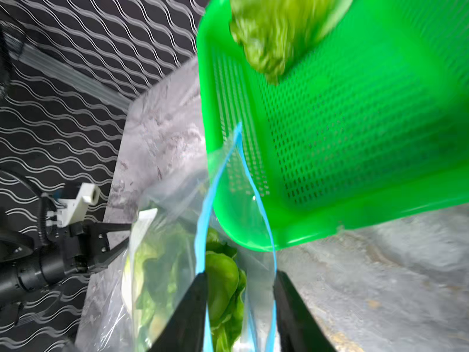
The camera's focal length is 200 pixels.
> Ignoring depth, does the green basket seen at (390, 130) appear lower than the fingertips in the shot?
No
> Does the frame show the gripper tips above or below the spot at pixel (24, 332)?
Above
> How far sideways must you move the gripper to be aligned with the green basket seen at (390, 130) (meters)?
Right 0.154 m
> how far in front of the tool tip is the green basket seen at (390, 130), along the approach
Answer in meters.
0.143 m
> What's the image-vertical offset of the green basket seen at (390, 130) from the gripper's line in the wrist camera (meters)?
Up 0.033 m
